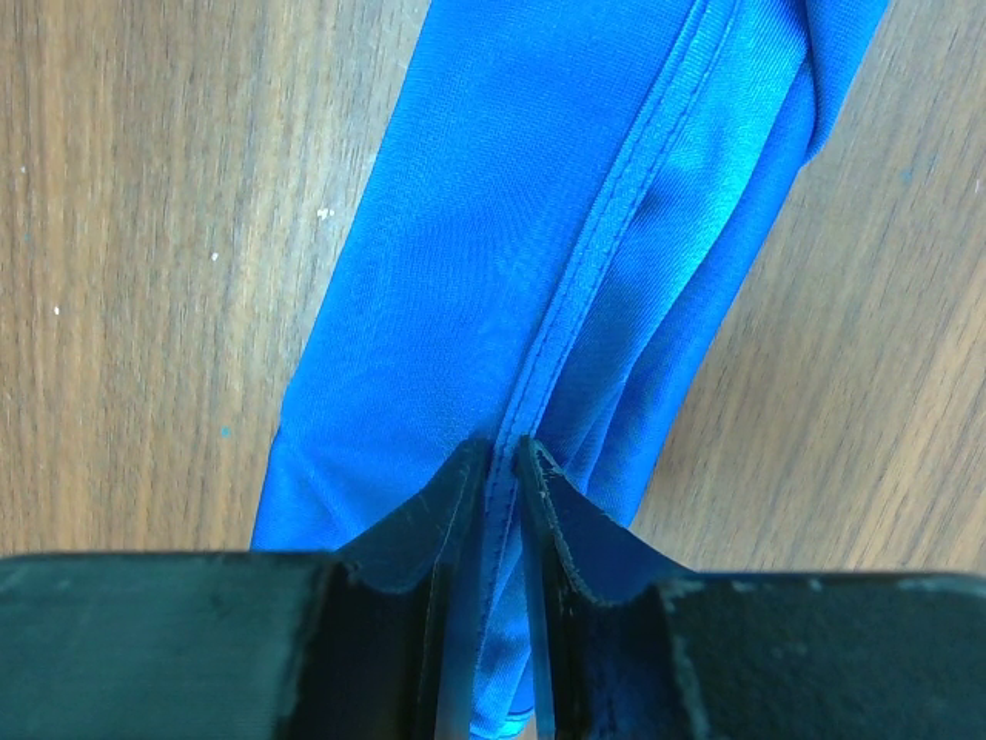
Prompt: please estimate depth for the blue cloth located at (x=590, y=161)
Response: Roughly 120 millimeters

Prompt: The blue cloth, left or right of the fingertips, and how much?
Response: 18 millimeters to the right

